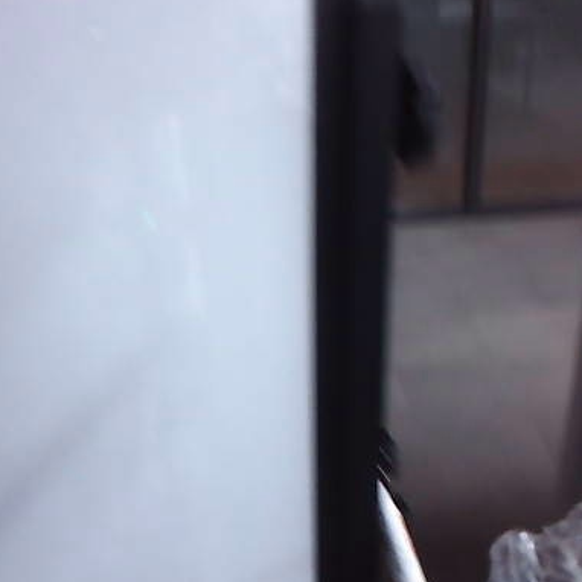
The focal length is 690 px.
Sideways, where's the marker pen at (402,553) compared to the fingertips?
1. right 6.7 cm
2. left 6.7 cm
1

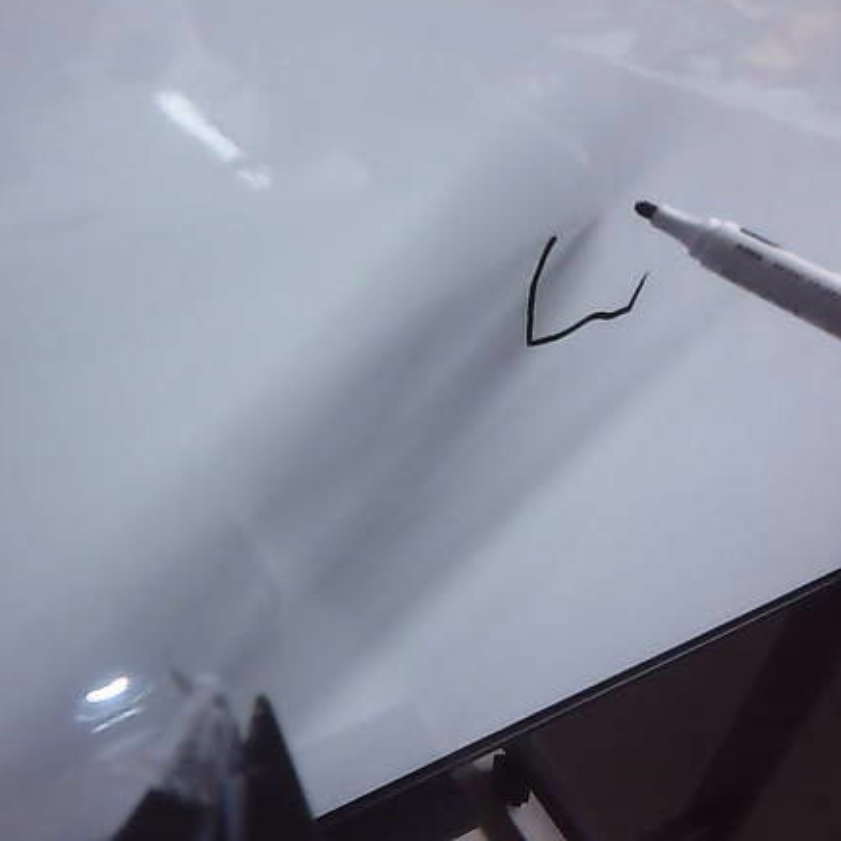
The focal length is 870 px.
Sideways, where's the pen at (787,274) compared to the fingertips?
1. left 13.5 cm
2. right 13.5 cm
2

